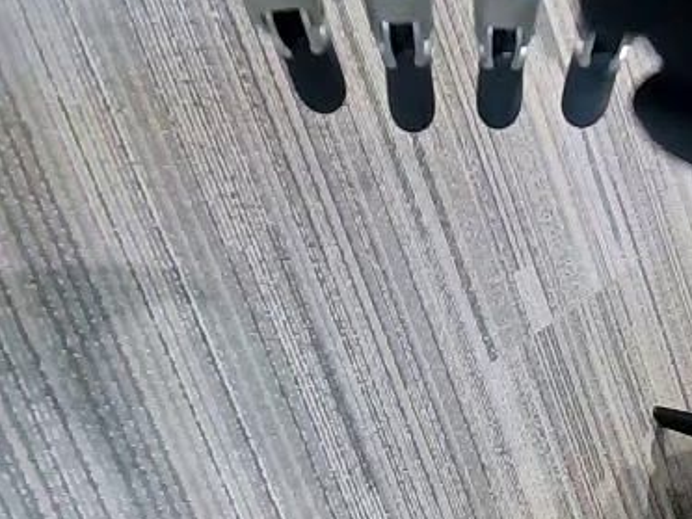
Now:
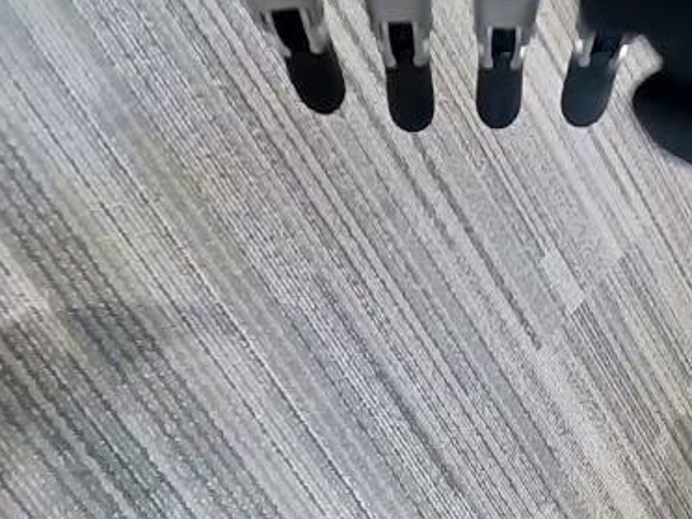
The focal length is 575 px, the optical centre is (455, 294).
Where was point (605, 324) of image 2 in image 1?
[568, 353]
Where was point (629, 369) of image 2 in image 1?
[585, 405]
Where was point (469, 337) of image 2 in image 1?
[421, 331]
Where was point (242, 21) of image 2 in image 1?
out of view
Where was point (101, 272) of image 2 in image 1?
[39, 164]
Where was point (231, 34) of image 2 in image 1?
out of view
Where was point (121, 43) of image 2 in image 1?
out of view
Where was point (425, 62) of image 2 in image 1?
on the gripper
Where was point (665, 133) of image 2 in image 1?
on the gripper
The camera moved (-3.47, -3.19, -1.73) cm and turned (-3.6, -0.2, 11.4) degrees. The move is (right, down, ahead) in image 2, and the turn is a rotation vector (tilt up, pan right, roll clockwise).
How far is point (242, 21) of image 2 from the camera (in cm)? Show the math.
Same point in image 1: out of view, so can't triangulate
Depth by eye ≈ 41.8 cm
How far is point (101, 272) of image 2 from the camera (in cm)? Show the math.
Same point in image 1: (39, 164)
Lens distortion: small
Without the rotation = (39, 164) rotated by (3.6, 0.2, -11.4) degrees = (16, 212)
Parallax in x = 16 - 101 = -85 px
Pixels from centre = 16 - 455 = -439 px
Depth = (focal length × move right - pixels from centre × move ahead) / parallax = (575 × (-3.47) - (-439) × (-1.73)) / (-85) = (-1995.25 - 759.47) / (-85) = -2754.72 / (-85) = 32.4 cm
